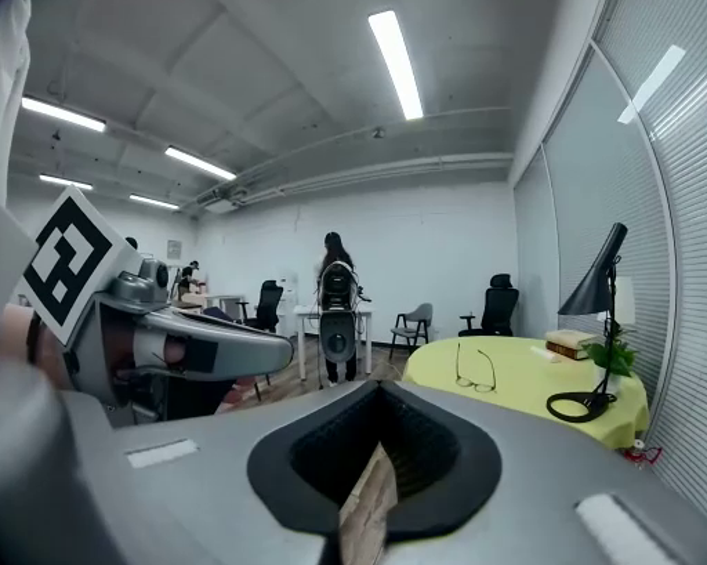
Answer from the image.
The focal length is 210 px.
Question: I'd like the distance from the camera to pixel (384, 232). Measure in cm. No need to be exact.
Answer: 338 cm

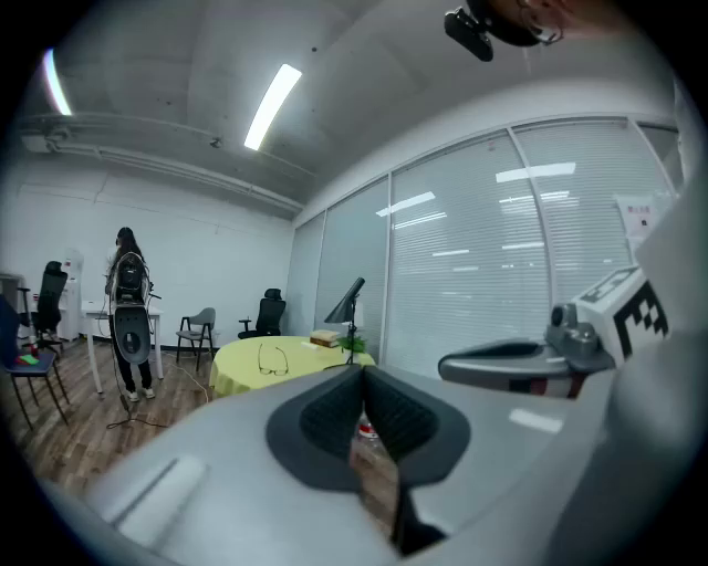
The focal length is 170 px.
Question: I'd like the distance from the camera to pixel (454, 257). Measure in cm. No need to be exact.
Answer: 102 cm

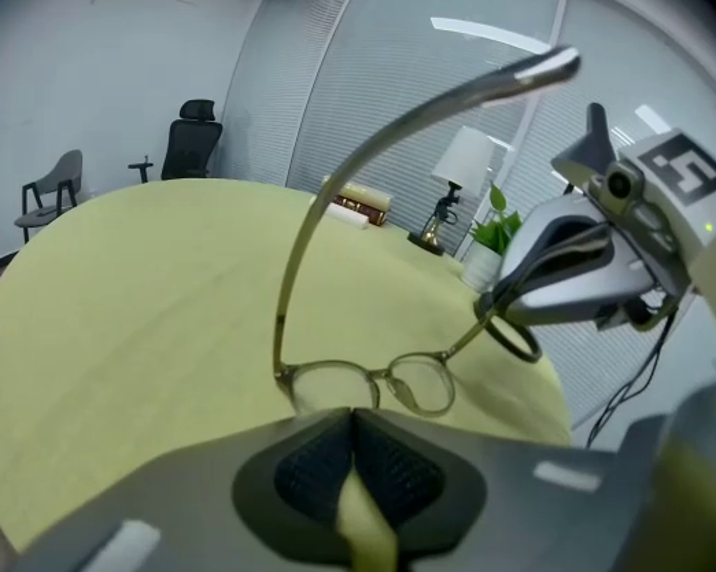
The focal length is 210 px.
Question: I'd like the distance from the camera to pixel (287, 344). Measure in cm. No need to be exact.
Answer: 14 cm

